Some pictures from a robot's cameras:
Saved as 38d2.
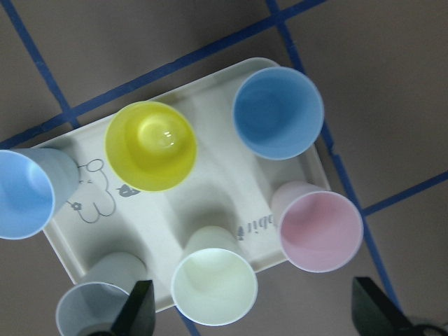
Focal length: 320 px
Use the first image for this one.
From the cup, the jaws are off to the right as seen in the photo.
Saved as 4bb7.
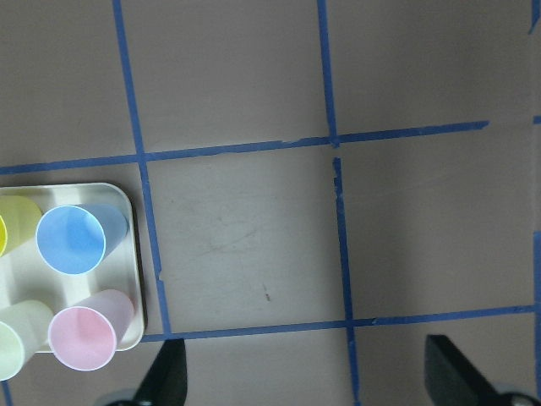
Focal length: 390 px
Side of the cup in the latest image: left.
